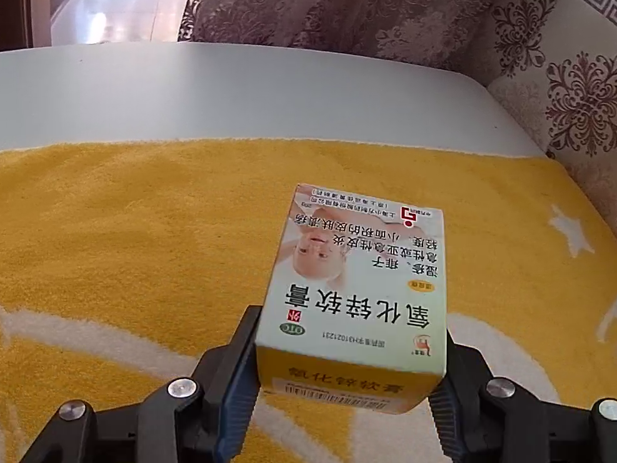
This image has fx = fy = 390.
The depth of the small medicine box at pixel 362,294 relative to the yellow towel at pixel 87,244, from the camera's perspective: closer.
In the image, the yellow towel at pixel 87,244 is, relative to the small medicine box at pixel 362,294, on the left.
